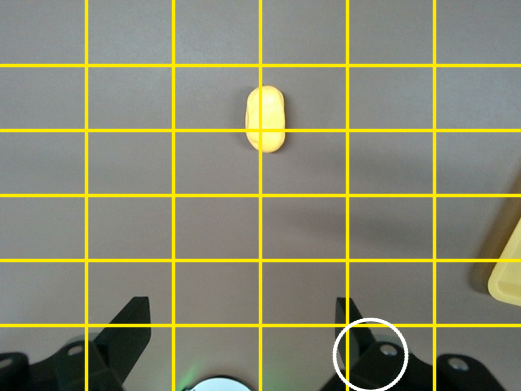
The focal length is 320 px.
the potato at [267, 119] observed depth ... 411 mm
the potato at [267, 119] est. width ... 54 mm
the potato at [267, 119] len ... 90 mm
